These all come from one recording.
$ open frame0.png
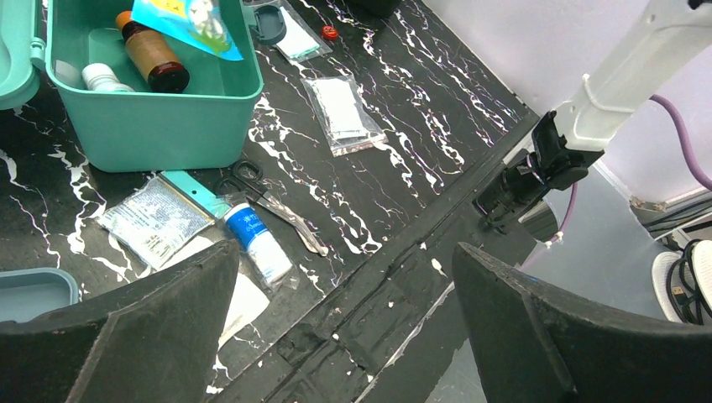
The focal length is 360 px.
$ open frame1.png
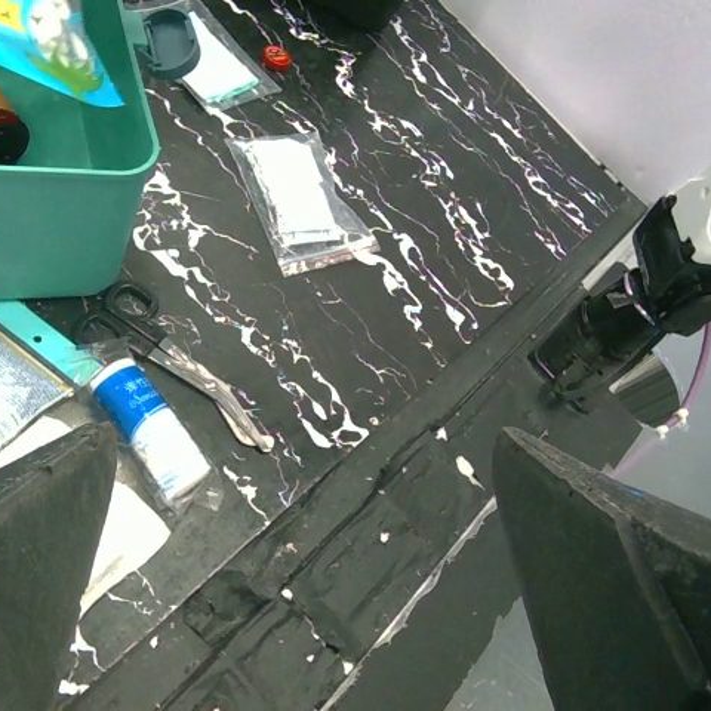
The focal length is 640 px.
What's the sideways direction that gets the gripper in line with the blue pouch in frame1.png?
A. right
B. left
B

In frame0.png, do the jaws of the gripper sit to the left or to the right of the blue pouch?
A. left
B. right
B

